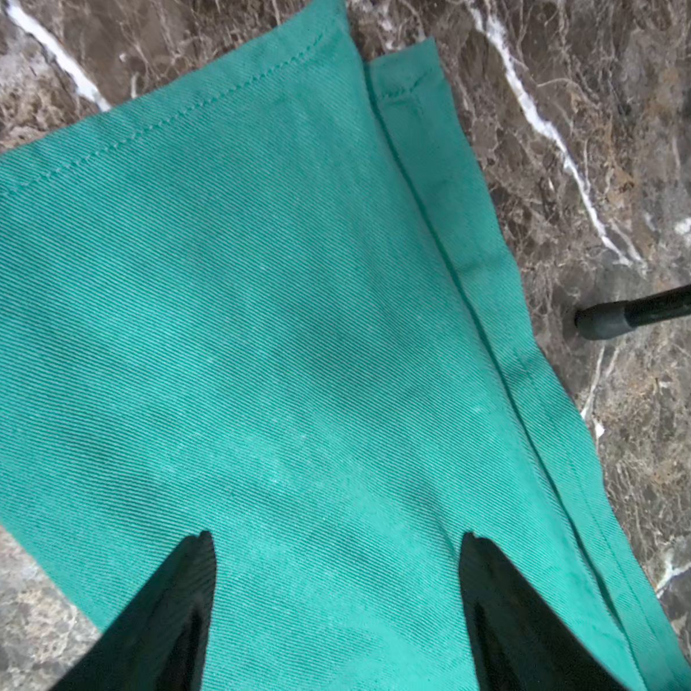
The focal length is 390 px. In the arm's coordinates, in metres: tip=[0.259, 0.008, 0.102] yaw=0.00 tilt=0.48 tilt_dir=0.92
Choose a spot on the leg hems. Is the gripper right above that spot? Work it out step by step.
Leg hems: pixel (99, 156)
Where the gripper would land: (292, 444)
Offset right in the picture: about -0.070 m
Offset up in the picture: about 0.112 m
Picture right, in the arm's axes = (cos(yaw), sin(yaw)) = (cos(0.00), sin(0.00)) = (1.000, 0.000)
Picture up, in the arm's axes = (-sin(yaw), cos(yaw)) = (0.000, 1.000)
Move = offset right * picture right + offset up * picture up = -0.070 * (1.000, 0.000) + 0.112 * (0.000, 1.000) = (-0.070, 0.112) m
Target = tip + move = (0.259, 0.008) + (-0.070, 0.112) = (0.189, 0.120) m
Distance to move = sqrt((-0.070)^2 + 0.112^2) = 0.132 m
Lined up (within 0.02 m)? 0.132 >= 0.02, so no
